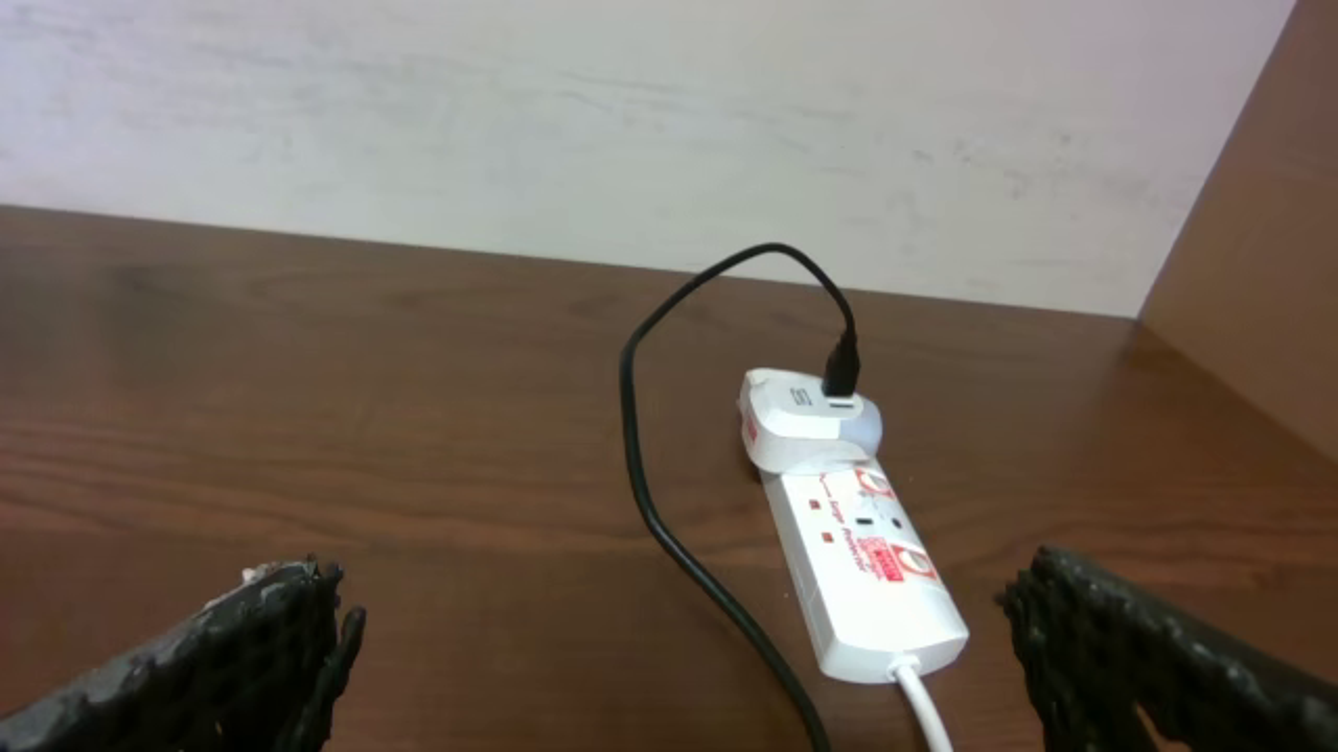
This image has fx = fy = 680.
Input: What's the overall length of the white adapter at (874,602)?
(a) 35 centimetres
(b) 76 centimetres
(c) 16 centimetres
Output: (c) 16 centimetres
